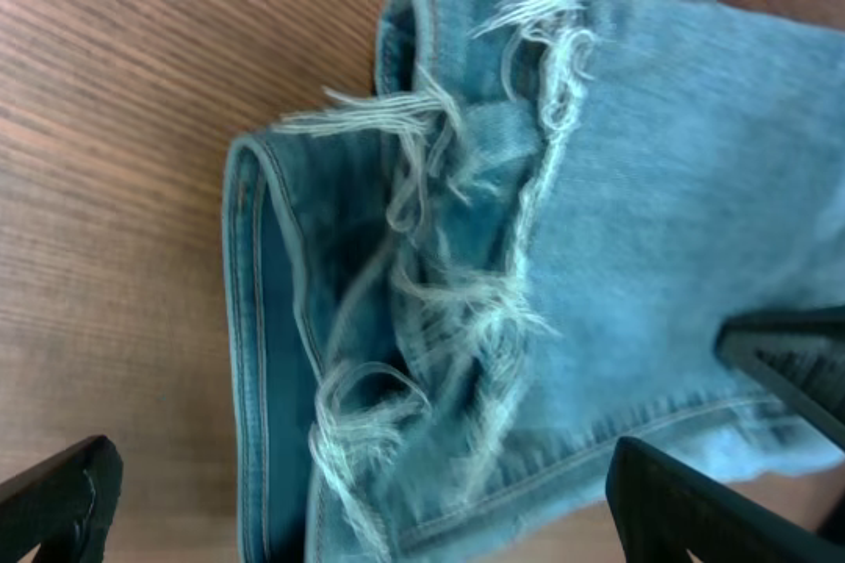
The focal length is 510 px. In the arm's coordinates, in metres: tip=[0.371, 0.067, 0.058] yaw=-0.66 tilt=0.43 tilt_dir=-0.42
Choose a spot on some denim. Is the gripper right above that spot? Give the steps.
Denim: at (510, 227)
Going straight down, the gripper lands at: (277, 329)
Offset right in the image ≈ 0.077 m
Offset up in the image ≈ 0.025 m
Image right, in the arm's axes = (cos(yaw), sin(yaw)) = (cos(-0.66), sin(-0.66)) = (0.790, -0.613)
Image up, in the arm's axes = (-sin(yaw), cos(yaw)) = (0.613, 0.790)
Move = offset right × image right + offset up × image up = 0.077 × (0.790, -0.613) + 0.025 × (0.613, 0.790) = (0.076, -0.027) m
Goal = tip + move = (0.371, 0.067) + (0.076, -0.027) = (0.447, 0.040) m
Distance to move = √(0.076² + (-0.027)²) = 0.081 m
Lined up (within 0.02 m)? 0.081 ≥ 0.02, so no
